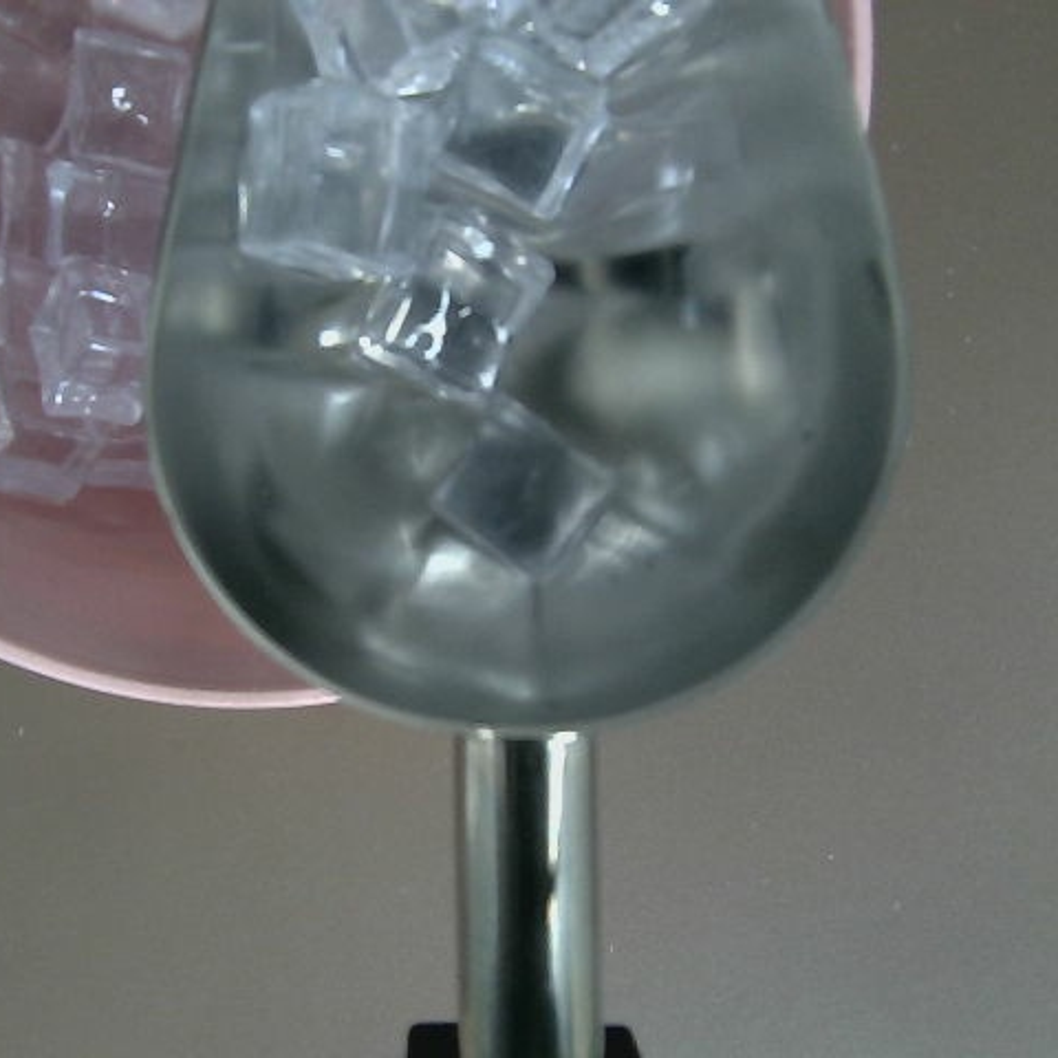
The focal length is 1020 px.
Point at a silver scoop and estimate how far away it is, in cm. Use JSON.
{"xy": [717, 362], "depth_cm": 14.1}
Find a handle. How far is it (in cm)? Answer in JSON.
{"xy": [530, 1001], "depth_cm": 10.1}
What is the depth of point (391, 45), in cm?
15.2
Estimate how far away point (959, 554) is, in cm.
27.3
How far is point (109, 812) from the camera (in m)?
0.26
